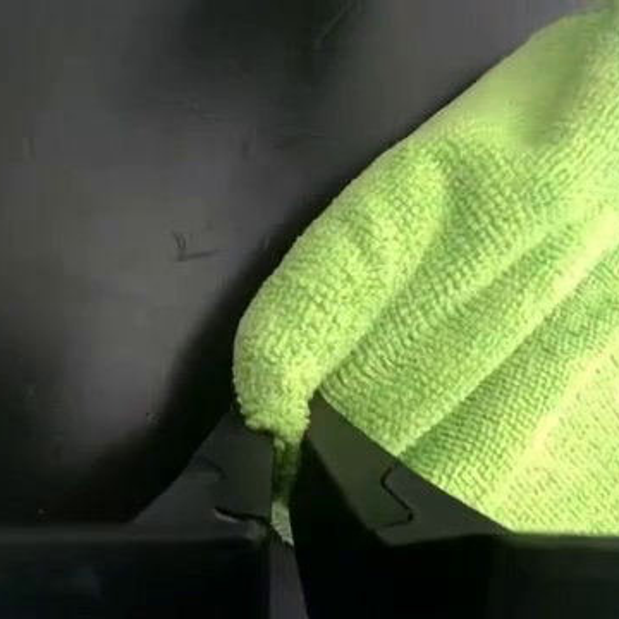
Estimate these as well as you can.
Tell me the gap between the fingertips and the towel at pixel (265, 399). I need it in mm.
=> 20
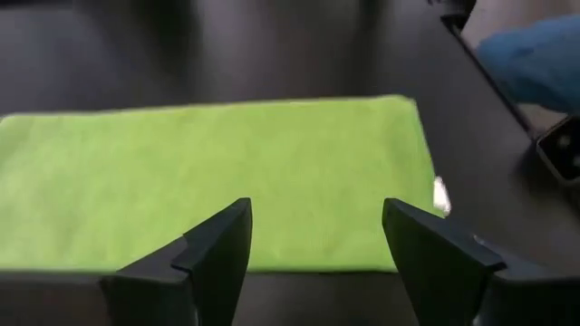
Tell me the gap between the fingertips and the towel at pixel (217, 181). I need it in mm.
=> 155
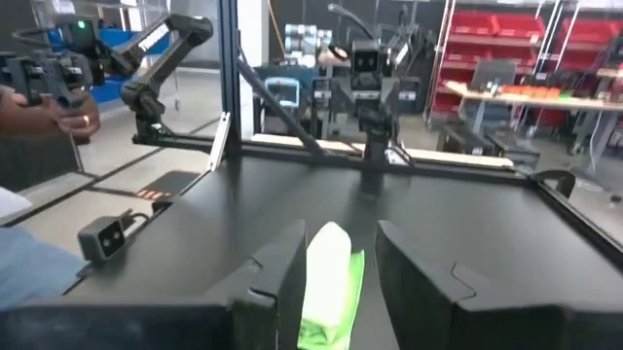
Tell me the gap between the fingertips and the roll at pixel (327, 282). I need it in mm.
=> 257
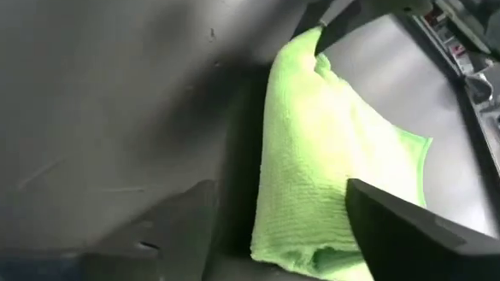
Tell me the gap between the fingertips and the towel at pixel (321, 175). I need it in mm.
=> 19
